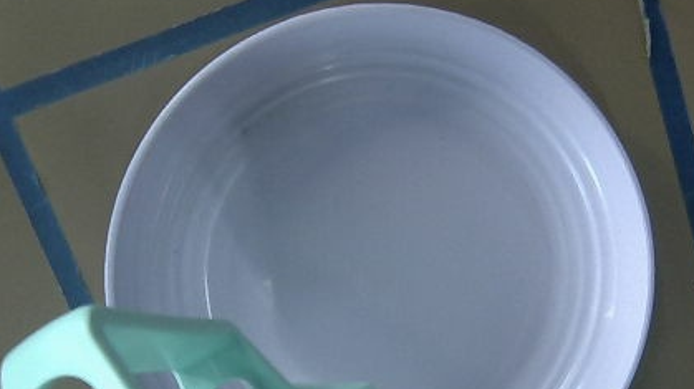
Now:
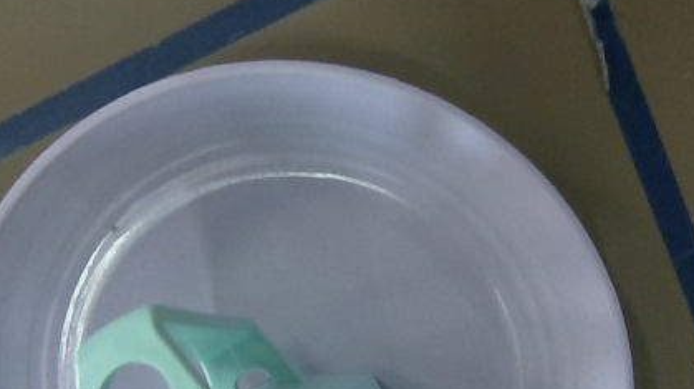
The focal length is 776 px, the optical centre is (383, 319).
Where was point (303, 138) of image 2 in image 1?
[414, 70]
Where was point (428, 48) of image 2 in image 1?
[517, 9]
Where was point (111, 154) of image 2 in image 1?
[257, 68]
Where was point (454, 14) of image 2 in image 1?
out of view
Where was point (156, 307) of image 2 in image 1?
moved
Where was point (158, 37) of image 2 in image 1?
out of view
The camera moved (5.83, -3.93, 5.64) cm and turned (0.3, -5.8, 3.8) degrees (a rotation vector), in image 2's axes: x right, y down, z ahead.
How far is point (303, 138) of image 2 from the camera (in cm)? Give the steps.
Match in image 1: (414, 70)
Lens distortion: small
With the camera's turn undone = (414, 70) rotated by (-0.3, 5.8, -3.8) degrees = (476, 68)
Parallax in x = 476 - 303 = 173 px
Pixels from centre = 476 - 383 = 93 px
Depth = (focal length * move right - pixels from centre * move ahead) / parallax = (776 * 5.83 - 93 * 5.64) / 173 = (4524.08 - 524.52) / 173 = 3999.56 / 173 = 23.1 cm
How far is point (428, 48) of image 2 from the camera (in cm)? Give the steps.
Match in image 1: (517, 9)
Lens distortion: small
With the camera's turn undone = (517, 9) rotated by (-0.3, 5.8, -3.8) degrees = (578, -4)
Parallax in x = 578 - 428 = 150 px
Pixels from centre = 578 - 383 = 195 px
Depth = (focal length * move right - pixels from centre * move ahead) / parallax = (776 * 5.83 - 195 * 5.64) / 150 = (4524.08 - 1099.8) / 150 = 3424.28 / 150 = 22.8 cm
